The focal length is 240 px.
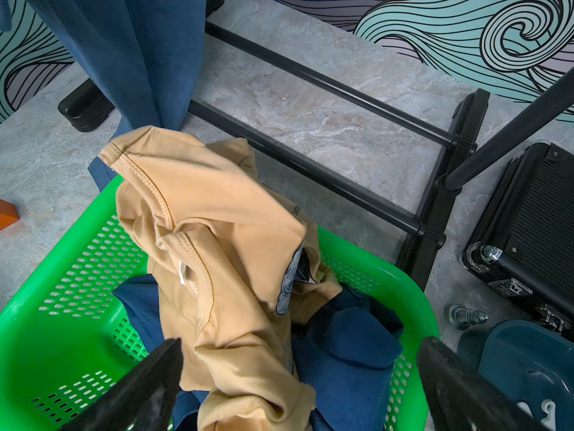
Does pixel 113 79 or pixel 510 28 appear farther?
pixel 510 28

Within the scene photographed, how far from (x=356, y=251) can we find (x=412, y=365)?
4.29 inches

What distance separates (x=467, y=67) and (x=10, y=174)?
2.671 ft

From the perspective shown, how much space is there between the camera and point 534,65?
39.3 centimetres

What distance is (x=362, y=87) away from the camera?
448mm

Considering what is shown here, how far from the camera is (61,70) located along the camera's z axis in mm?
505

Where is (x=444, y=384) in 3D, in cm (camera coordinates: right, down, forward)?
(5.2, 5.2, 7.8)

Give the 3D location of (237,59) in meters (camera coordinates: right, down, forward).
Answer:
(-0.095, -0.284, 0.474)

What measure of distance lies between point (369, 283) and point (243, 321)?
146mm

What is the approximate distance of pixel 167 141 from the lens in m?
0.221

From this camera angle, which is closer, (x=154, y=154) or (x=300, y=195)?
(x=154, y=154)

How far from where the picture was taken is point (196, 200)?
197 millimetres

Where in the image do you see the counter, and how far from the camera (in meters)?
[318, 112], 0.429 meters

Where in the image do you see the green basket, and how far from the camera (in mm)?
(37,335), 251 mm

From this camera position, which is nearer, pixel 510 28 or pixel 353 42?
pixel 510 28

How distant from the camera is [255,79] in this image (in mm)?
458

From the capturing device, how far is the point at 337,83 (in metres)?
0.439

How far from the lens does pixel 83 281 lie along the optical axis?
0.280 m

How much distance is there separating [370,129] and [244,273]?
341 mm
